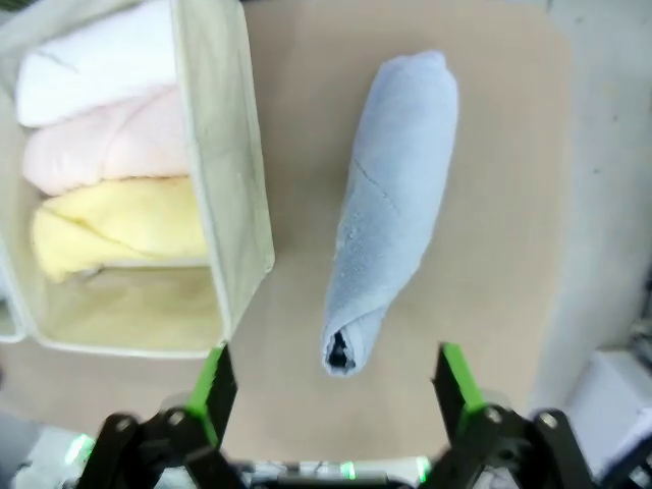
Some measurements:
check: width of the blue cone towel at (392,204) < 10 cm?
Yes.
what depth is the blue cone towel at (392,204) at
21.8 cm.
